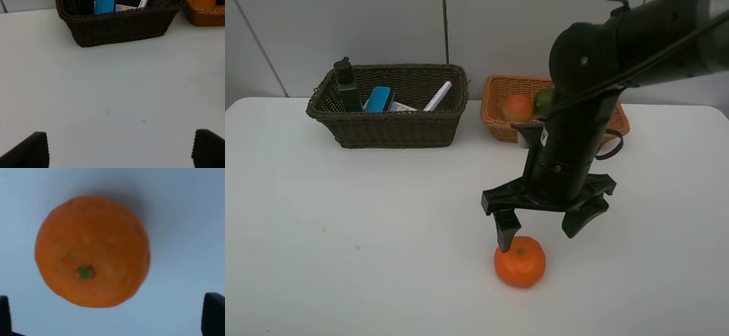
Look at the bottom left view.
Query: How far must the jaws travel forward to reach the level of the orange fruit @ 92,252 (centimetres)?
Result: 3.4
